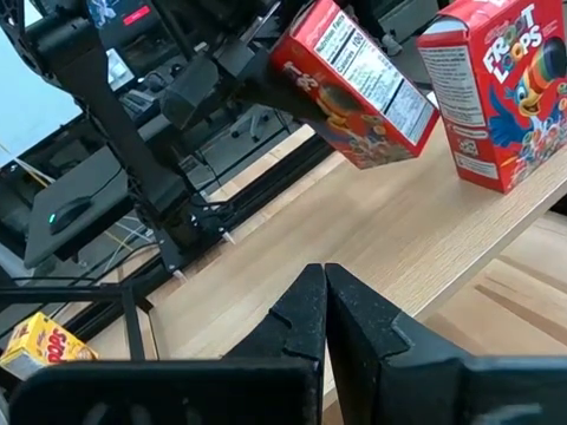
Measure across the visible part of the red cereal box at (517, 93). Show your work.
True span ≈ 8.8 cm
Edge pixels: (437, 99), (566, 90)
Apparent span = √((566 − 437)² + (99 − 90)²) = 129 px
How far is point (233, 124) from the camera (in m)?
3.579
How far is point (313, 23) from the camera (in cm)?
23.8
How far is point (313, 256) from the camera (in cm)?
32.1
